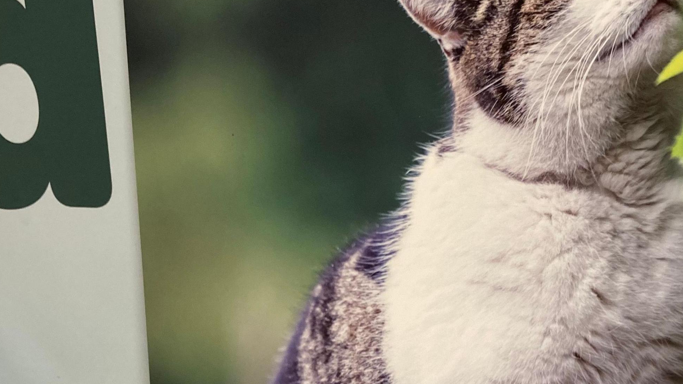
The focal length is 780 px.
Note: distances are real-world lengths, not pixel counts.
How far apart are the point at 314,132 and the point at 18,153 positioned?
0.40 metres

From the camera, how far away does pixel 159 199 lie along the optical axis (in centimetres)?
89

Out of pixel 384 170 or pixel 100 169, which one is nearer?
pixel 384 170

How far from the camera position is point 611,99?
670mm

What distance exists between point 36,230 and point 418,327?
51 cm

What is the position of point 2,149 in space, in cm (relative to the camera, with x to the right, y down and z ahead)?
(-40, -5, 99)

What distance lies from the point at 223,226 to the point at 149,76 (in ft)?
0.59

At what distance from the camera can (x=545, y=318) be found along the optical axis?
697 millimetres

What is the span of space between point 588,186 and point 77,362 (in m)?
0.65

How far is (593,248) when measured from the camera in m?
0.68

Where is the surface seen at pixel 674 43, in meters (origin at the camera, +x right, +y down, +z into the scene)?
(0.29, -0.13, 0.65)

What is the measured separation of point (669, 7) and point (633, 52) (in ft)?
0.16

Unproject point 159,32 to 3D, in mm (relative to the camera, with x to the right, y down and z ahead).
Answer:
(-190, -168, 870)

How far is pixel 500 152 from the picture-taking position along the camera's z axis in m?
0.71

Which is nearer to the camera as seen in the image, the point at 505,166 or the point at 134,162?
the point at 505,166

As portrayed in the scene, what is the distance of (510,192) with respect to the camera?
28.0 inches

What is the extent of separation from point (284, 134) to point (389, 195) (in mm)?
127

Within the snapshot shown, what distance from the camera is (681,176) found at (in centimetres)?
66

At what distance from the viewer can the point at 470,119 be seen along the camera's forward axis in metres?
0.73

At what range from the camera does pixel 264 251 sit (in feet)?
2.76
